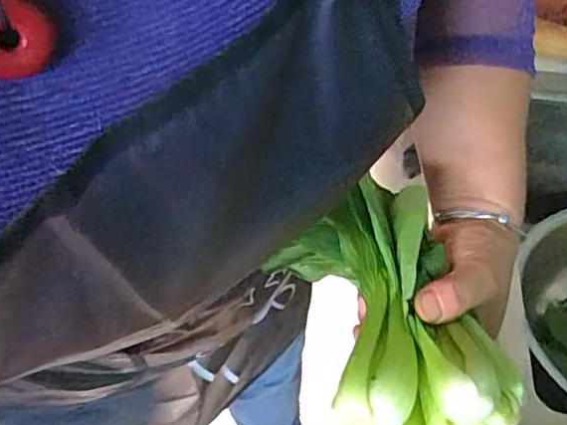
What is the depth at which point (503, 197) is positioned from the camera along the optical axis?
0.394m

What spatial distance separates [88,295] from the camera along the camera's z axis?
0.218m

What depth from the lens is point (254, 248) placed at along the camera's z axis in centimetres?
26.2

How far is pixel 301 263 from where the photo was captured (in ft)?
1.260

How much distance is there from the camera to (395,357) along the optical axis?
329 millimetres

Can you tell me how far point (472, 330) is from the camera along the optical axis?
348 millimetres

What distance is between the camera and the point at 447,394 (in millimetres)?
298

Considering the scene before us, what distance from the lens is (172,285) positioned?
238 millimetres

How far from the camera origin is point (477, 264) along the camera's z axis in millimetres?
359
